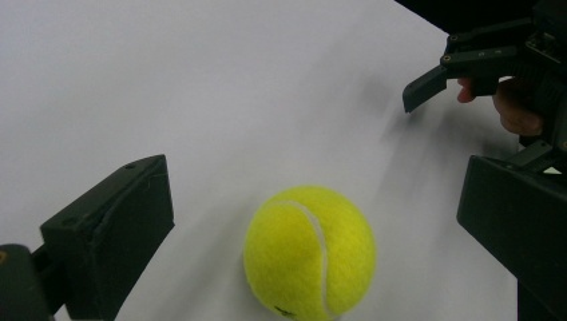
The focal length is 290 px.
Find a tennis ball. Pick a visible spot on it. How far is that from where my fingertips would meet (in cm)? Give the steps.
Where the fingertips would meet: pixel (309, 165), depth: about 11.2 cm
Tennis ball: pixel (309, 246), depth: about 12.1 cm
Ahead = object depth - fingertip depth = 12.1 - 11.2 = 0.9 cm
Right of the fingertips: about 0.1 cm
Down from the fingertips: about 3.4 cm
Total distance = sqrt(ahead^2 + right^2 + down^2) = sqrt(0.9^2 + 0.1^2 + 3.4^2) = 3.5 cm
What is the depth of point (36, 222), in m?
0.149
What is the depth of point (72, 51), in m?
0.204
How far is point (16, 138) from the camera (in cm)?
16.6
